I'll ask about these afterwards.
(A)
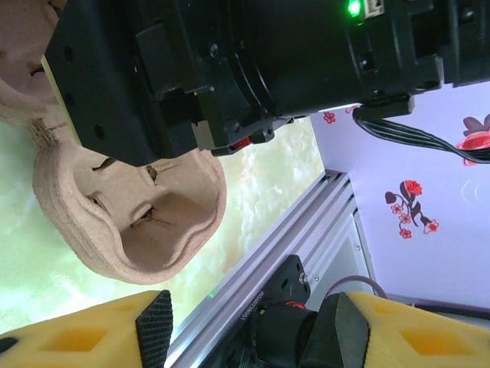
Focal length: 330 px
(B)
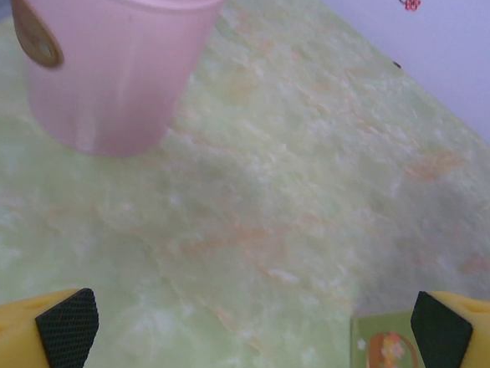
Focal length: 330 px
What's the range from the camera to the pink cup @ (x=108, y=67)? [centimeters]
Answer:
About 17.0 cm
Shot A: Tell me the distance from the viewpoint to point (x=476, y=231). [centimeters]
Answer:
About 50.1 cm
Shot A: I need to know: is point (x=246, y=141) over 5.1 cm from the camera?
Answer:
Yep
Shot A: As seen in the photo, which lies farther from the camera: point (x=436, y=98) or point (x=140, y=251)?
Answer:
Point (x=436, y=98)
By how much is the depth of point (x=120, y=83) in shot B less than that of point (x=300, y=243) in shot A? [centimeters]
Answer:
27.2 cm
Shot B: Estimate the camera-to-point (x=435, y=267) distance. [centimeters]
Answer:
About 36.1 cm
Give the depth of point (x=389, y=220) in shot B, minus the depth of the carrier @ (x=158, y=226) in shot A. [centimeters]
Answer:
13.0 cm
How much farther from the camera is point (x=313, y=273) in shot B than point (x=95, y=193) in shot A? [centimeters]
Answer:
7.5 cm
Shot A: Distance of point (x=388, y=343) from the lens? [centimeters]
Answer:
About 6.1 cm
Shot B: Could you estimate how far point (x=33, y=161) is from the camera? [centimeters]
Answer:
About 22.3 cm
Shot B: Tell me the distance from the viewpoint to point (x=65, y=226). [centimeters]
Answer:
About 21.5 cm
